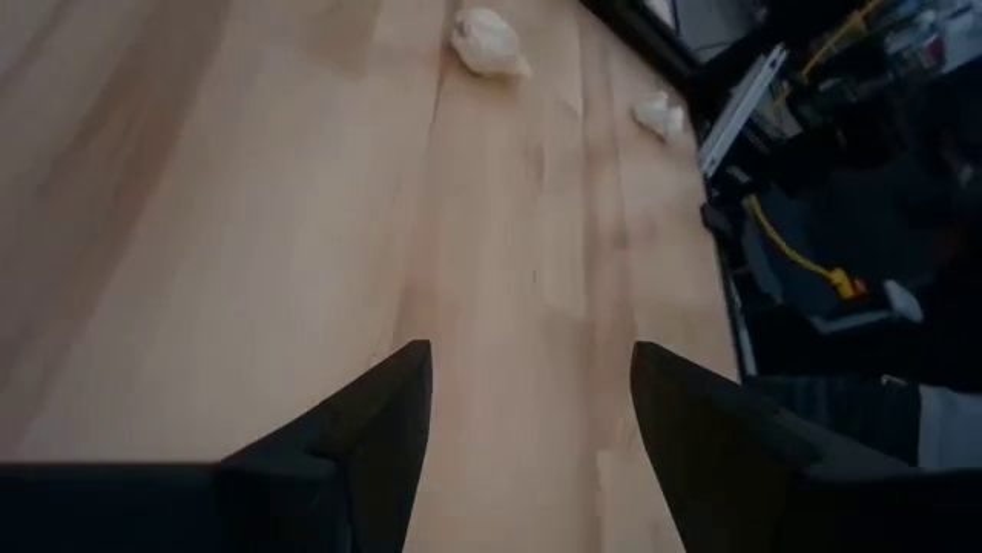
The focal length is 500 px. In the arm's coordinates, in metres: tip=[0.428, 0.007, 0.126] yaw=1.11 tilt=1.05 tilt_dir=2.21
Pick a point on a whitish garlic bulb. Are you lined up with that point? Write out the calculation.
Whitish garlic bulb: pixel (485, 40)
Where the gripper would land if it went straight down: (328, 459)
Offset right in the image ≈ 0.044 m
Offset up in the image ≈ 0.258 m
Image right, in the arm's axes = (cos(yaw), sin(yaw)) = (cos(1.11), sin(1.11)) = (0.445, 0.896)
Image up, in the arm's axes = (-sin(yaw), cos(yaw)) = (-0.896, 0.445)
Move = offset right · image right + offset up · image up = 0.044 · (0.445, 0.896) + 0.258 · (-0.896, 0.445) = (-0.212, 0.154) m
Target = tip + move = (0.428, 0.007) + (-0.212, 0.154) = (0.216, 0.161) m
Length of the move = √((-0.212)² + 0.154²) = 0.262 m
Lined up (within 0.02 m)? 0.262 ≥ 0.02, so no
